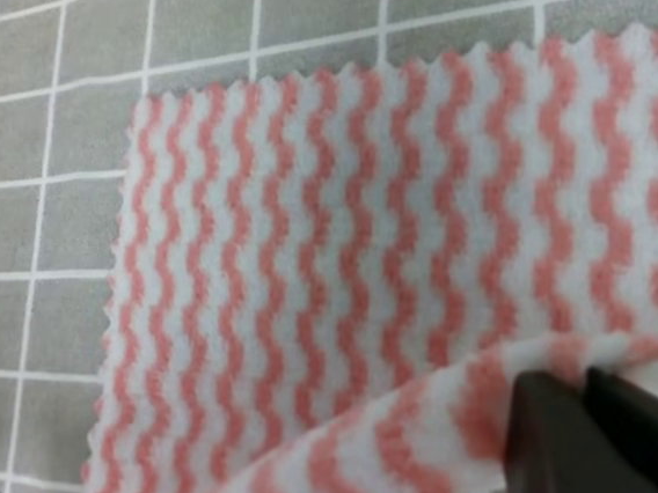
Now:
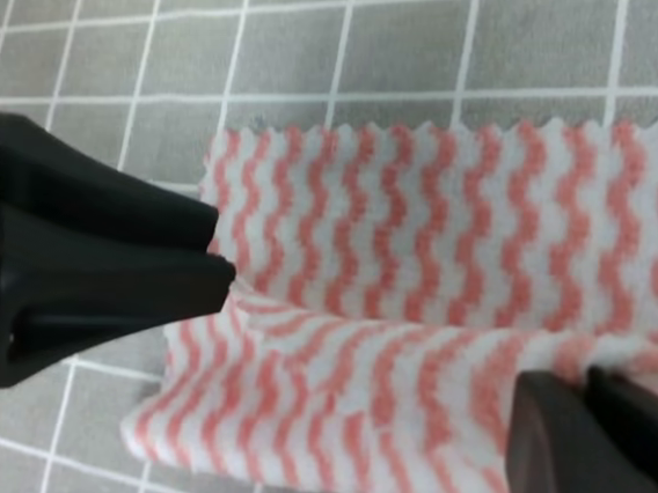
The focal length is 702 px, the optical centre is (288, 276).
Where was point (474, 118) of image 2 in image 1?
[400, 52]
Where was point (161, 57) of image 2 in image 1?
[76, 39]
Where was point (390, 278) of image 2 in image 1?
[325, 233]
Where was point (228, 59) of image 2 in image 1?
[143, 31]
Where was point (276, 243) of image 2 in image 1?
[205, 211]
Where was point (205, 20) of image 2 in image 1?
out of view
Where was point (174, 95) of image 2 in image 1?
[92, 76]
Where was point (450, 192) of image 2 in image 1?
[378, 135]
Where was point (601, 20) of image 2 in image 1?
out of view
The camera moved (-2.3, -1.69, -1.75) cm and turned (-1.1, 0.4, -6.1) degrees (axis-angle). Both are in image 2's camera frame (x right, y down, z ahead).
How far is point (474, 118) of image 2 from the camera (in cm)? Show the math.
Same point in image 1: (400, 52)
Lens distortion: small
Without the rotation = (400, 52) rotated by (1.1, -0.4, 6.1) degrees = (420, 50)
Parallax in y = 50 - 118 = -68 px
Pixels from centre = 50 - 276 = -226 px
Depth = (focal length × move down - pixels from centre × move ahead) / parallax = (702 × (-1.69) - (-226) × (-1.75)) / (-68) = (-1186.38 - 395.5) / (-68) = -1581.88 / (-68) = 23.3 cm
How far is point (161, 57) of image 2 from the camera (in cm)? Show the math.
Same point in image 1: (76, 39)
Lens distortion: small
Without the rotation = (76, 39) rotated by (1.1, -0.4, 6.1) degrees = (97, 2)
Parallax in x = 97 - 161 = -64 px
Pixels from centre = 97 - 288 = -191 px
Depth = (focal length × move right - pixels from centre × move ahead) / parallax = (702 × (-2.3) - (-191) × (-1.75)) / (-64) = (-1614.6 - 334.25) / (-64) = -1948.85 / (-64) = 30.5 cm
